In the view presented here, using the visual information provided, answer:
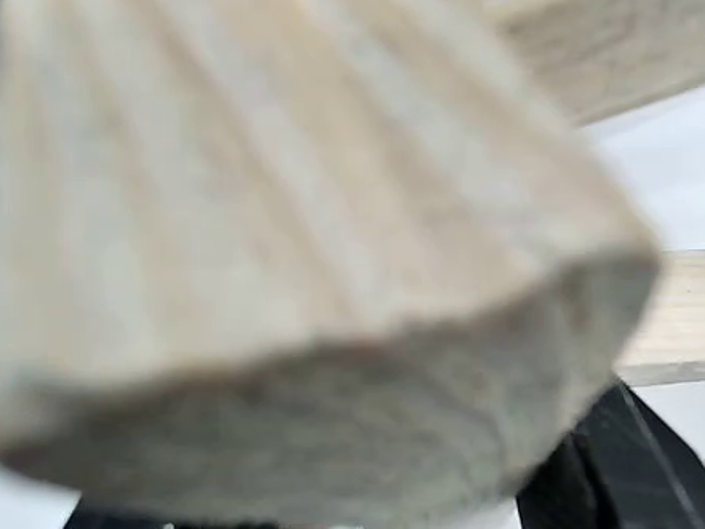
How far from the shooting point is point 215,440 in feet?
0.151

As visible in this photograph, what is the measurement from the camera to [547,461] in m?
0.063

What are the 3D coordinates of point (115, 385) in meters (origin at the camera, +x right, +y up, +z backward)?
(-0.019, -0.010, -0.041)

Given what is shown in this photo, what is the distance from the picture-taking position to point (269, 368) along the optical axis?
41 millimetres

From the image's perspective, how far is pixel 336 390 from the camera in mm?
44

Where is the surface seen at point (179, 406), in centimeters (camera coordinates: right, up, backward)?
(-1.4, -1.2, -4.2)

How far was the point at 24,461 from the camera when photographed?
0.043m

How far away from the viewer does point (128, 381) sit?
0.041m

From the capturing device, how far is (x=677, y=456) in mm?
56

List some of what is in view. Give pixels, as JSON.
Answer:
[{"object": "board", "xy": [261, 176]}]

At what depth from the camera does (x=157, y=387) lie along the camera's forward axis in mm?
41
